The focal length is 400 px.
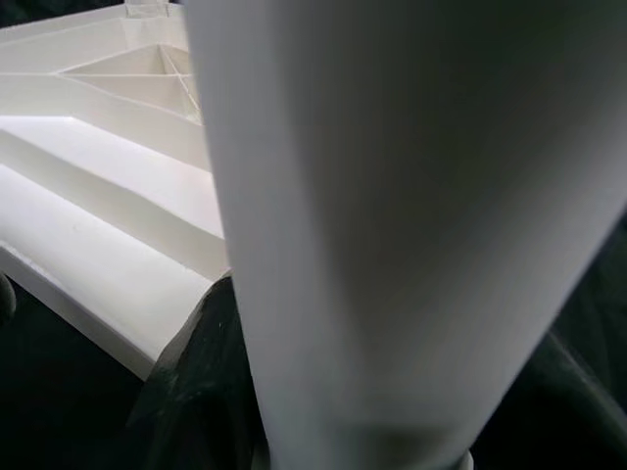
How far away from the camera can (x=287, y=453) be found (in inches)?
2.49

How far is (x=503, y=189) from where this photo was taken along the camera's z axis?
48 mm

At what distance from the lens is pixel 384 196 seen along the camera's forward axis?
0.159ft

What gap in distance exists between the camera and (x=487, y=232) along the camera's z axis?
51mm

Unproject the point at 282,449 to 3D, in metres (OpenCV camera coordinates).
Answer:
(-0.005, 0.035, 0.063)

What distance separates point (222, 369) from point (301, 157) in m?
0.033

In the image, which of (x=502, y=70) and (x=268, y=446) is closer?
(x=502, y=70)

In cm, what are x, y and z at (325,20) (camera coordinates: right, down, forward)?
(0.1, -2.2, 4.1)

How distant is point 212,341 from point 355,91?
42 millimetres

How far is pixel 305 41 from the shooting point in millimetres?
43

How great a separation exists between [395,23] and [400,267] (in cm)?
2.9

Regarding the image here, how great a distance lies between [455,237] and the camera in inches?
2.01

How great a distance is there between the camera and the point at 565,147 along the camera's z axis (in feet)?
0.153

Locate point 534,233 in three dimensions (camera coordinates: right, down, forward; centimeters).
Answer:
(2.9, 0.0, 5.2)

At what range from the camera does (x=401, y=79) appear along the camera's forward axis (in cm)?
4.2

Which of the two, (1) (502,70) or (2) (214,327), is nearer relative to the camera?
(1) (502,70)

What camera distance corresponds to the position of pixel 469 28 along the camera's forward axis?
4.0 centimetres

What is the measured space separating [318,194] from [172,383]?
0.034m
